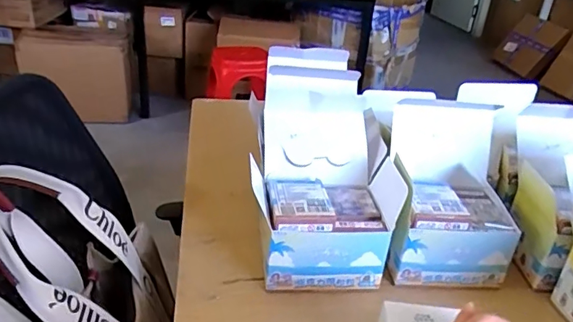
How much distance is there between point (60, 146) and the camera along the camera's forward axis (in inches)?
26.22

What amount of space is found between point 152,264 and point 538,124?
1.937 feet

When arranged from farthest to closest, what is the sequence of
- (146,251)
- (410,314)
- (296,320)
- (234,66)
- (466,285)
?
(234,66), (146,251), (466,285), (296,320), (410,314)

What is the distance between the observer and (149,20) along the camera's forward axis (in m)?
2.57

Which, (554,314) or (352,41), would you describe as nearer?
(554,314)

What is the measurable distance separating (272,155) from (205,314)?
8.47 inches

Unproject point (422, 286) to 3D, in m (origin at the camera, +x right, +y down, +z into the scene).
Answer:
(0.165, 0.152, 0.597)

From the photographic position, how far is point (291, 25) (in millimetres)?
2720

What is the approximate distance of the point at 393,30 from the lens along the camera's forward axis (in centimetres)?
258.8

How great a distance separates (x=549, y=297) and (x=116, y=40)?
2.35m

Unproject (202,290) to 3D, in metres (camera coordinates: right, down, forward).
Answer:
(-0.097, 0.148, 0.565)

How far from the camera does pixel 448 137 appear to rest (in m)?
0.65

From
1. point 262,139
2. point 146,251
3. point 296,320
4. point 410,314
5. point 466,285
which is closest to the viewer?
point 410,314

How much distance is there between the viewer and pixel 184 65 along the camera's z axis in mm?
2630

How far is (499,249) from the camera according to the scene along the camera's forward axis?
22.62 inches

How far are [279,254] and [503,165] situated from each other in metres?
0.35

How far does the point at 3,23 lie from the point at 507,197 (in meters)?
2.65

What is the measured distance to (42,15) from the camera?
8.197 ft

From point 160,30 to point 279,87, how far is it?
2105mm

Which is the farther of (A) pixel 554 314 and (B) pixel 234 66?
(B) pixel 234 66

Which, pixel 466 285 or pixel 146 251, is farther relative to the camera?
pixel 146 251

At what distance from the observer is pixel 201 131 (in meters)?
0.89

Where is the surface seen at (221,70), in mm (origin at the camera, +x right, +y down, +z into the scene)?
(-294, -411, 2225)
